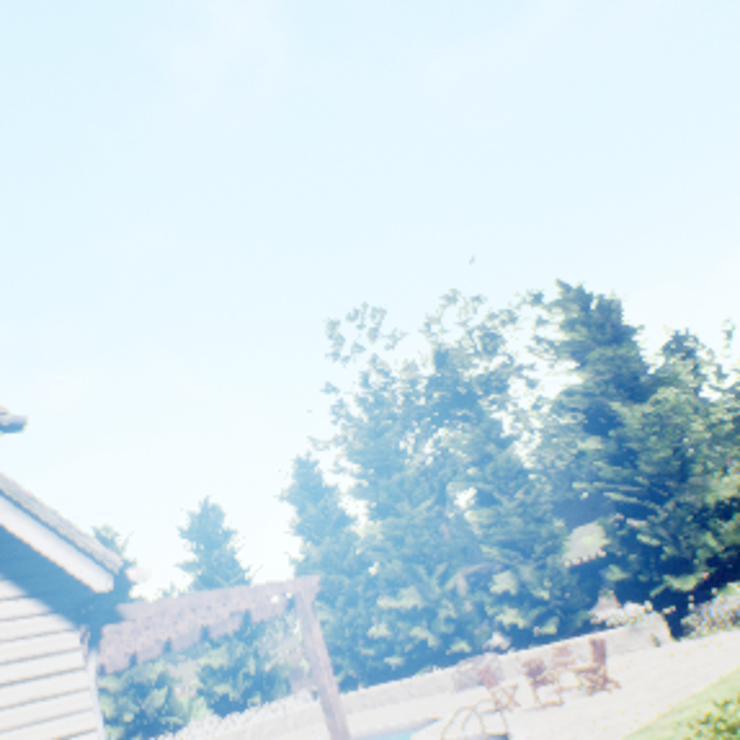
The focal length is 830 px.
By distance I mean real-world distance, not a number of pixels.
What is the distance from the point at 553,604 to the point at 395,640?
6.68m

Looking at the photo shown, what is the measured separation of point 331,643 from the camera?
39021 mm

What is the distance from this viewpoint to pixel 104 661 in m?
11.3

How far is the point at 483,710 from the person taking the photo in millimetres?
22452

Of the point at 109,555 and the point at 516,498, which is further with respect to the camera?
the point at 516,498

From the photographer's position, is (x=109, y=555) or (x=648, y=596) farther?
(x=648, y=596)

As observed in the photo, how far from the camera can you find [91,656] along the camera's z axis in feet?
22.2

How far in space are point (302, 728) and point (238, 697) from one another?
715 centimetres

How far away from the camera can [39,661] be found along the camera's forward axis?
6330mm

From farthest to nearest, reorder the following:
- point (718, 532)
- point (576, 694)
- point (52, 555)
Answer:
1. point (718, 532)
2. point (576, 694)
3. point (52, 555)

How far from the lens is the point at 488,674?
21546 millimetres

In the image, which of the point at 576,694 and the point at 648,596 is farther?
the point at 648,596

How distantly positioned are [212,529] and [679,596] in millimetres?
22383

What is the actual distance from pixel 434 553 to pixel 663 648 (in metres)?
11.4

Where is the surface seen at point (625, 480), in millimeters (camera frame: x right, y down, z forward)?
(9057, 4185, 31956)

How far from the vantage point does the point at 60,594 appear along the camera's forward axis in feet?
22.1

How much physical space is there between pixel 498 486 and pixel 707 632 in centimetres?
927

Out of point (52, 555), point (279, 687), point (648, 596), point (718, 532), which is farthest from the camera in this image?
point (279, 687)

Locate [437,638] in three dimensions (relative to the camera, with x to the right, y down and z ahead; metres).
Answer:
(2.53, 11.16, 34.42)

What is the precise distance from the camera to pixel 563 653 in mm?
22241

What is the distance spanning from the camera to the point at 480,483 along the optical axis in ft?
114

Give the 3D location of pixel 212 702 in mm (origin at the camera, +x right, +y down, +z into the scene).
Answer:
(-8036, 16776, 39967)

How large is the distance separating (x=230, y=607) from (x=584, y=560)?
48934mm
